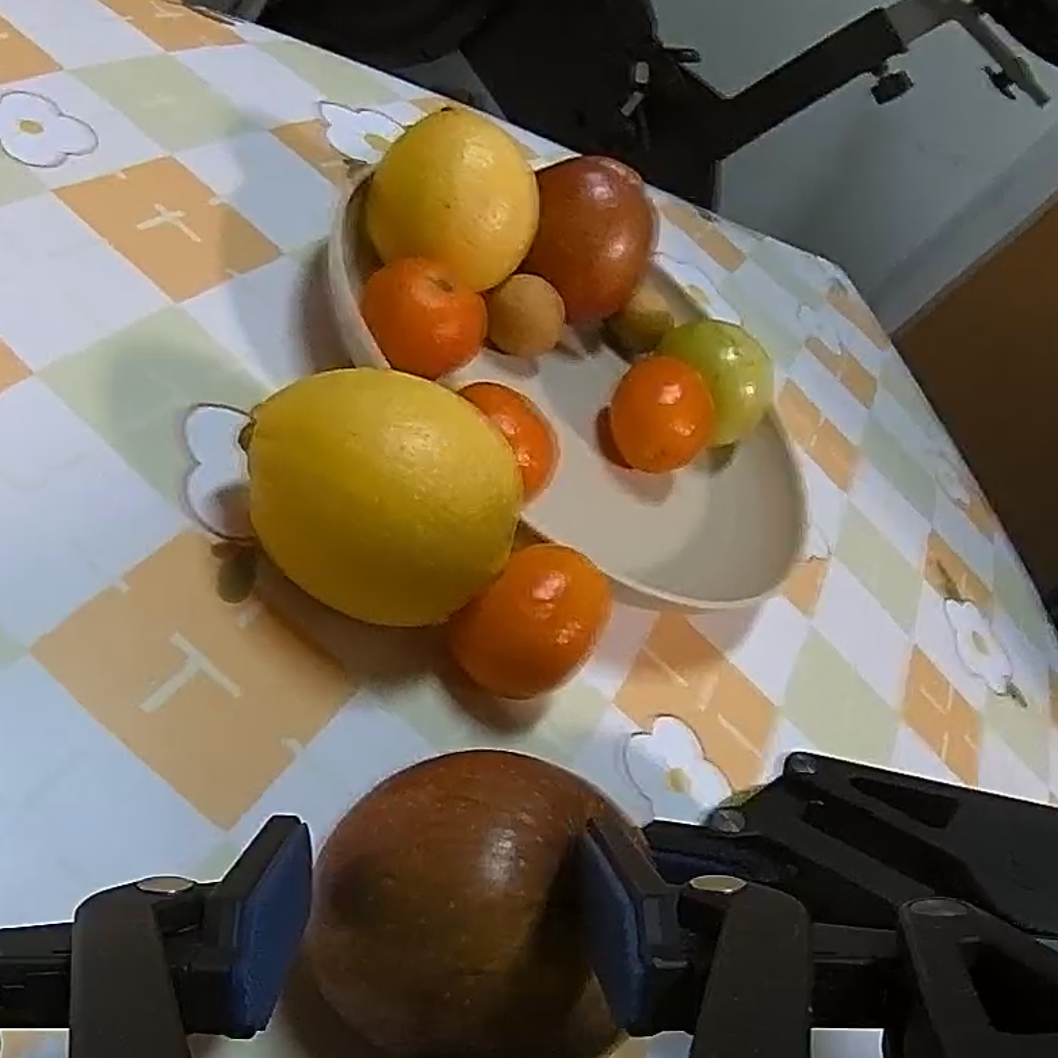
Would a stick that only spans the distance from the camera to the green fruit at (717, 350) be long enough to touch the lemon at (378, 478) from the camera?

yes

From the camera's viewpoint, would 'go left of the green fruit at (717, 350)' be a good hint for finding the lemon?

yes

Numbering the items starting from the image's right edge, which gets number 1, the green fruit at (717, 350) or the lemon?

the green fruit

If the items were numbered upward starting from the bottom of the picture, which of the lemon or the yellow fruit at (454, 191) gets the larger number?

the yellow fruit

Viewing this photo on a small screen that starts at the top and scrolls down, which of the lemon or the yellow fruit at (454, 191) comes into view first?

the yellow fruit

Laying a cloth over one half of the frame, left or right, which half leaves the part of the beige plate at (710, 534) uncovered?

left

